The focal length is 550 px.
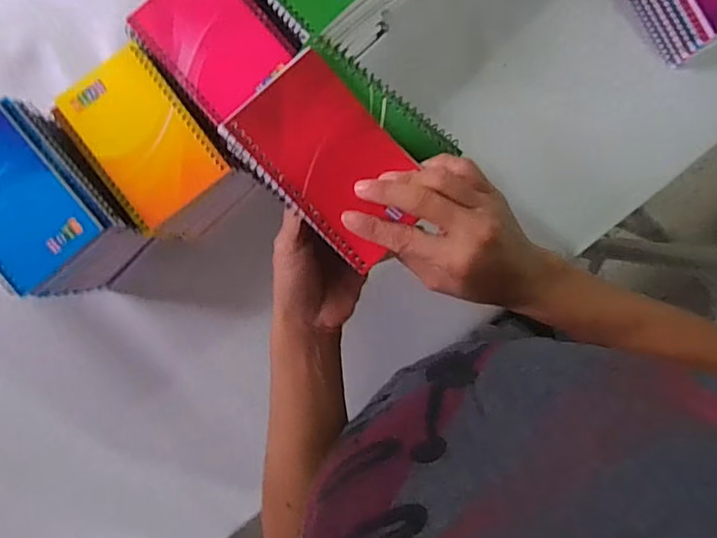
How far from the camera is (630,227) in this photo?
1331mm

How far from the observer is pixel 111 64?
1.447 ft

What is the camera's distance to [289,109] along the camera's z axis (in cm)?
35.9

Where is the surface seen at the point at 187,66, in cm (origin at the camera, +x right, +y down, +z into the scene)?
(-13.6, -16.1, 43.6)

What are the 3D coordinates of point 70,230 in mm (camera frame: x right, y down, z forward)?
(-220, -29, 419)

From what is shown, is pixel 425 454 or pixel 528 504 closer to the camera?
pixel 528 504

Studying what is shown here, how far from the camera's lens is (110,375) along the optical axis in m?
0.533

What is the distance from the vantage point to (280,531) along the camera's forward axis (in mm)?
409

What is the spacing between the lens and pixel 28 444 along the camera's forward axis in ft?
1.786

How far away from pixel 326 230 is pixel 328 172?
0.127 feet

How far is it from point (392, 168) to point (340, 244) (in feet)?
0.210

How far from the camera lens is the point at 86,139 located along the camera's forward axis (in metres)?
0.438

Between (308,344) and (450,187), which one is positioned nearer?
(450,187)

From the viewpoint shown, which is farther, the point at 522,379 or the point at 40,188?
the point at 40,188

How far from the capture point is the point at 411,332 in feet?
1.799

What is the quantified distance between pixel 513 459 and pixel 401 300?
0.272 m

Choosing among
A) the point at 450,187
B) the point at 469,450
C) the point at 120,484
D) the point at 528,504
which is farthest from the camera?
the point at 120,484

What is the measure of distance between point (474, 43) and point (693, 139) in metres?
0.239

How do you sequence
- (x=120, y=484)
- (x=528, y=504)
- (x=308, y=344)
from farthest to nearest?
(x=120, y=484) → (x=308, y=344) → (x=528, y=504)

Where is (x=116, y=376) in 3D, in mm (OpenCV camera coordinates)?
(-234, 104, 532)

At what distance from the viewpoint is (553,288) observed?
38.2cm

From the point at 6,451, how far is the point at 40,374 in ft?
0.294

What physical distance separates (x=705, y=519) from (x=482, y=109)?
42.4 centimetres
